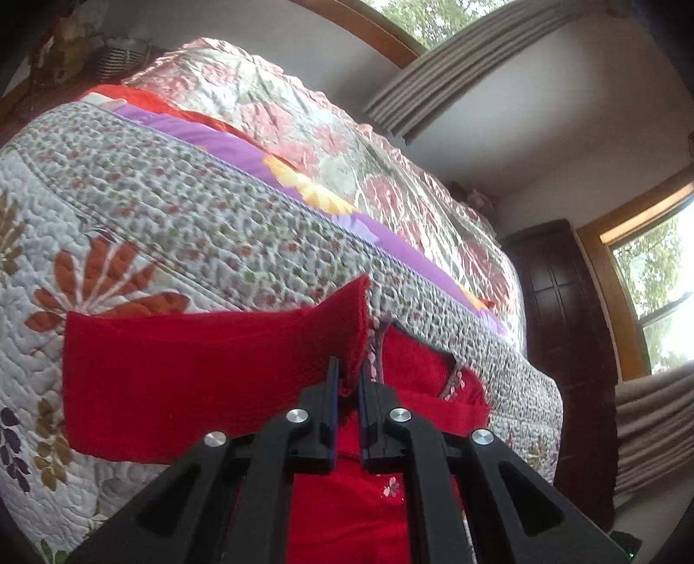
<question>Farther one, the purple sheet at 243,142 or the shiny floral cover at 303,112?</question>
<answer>shiny floral cover</answer>
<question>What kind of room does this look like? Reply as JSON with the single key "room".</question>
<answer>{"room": "bedroom"}</answer>
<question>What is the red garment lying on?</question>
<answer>The red garment is lying on a white quilt with a leaf and flower pattern.</answer>
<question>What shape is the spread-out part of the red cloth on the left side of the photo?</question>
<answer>It is roughly rectangular.</answer>
